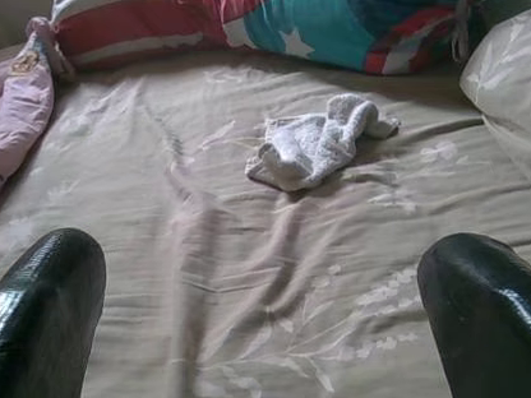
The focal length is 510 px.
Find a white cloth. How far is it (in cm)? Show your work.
Location: (304, 148)
Edges: (246, 169), (388, 118)
Size in pixels = √((388 − 246)² + (169 − 118)²) = 151 px
Physical size ≈ 18.9 cm
Depth = focal length × physical size ÷ size in pixels = 510 × 18.9 ÷ 151 = 63.8 cm
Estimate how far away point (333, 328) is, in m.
0.433
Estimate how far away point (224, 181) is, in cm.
64.7
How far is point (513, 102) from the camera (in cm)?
51.7
